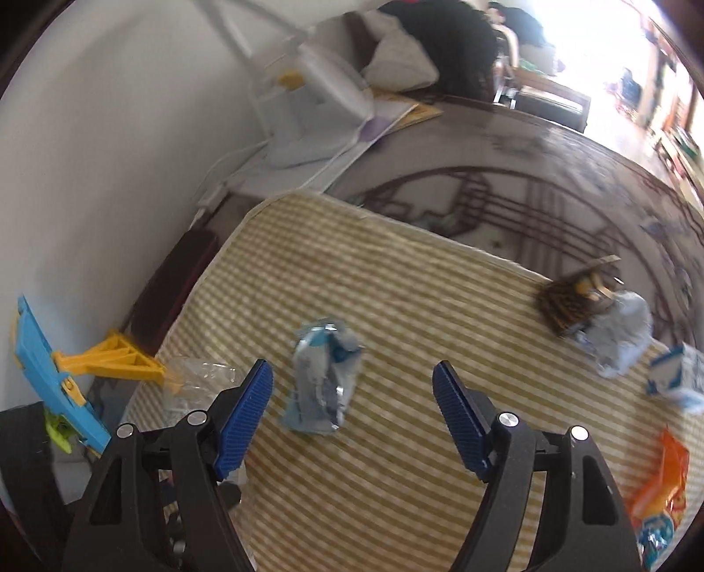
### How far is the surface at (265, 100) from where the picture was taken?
About 10.7 in

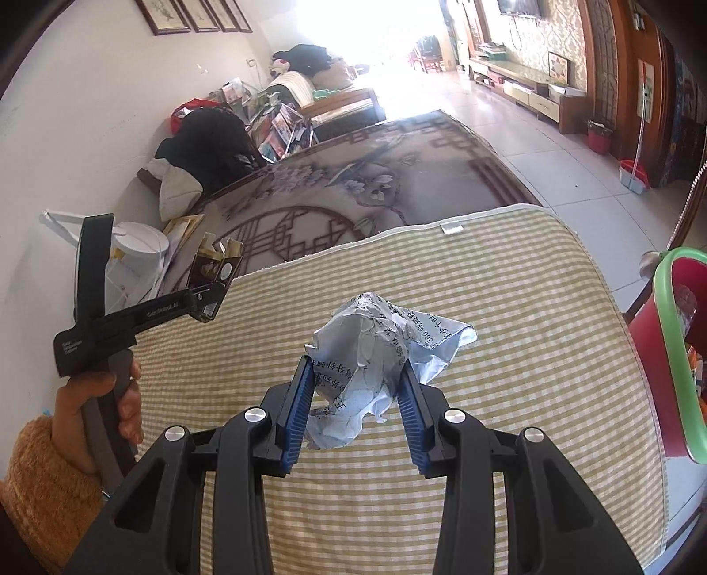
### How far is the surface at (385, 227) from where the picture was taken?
About 13.4 in

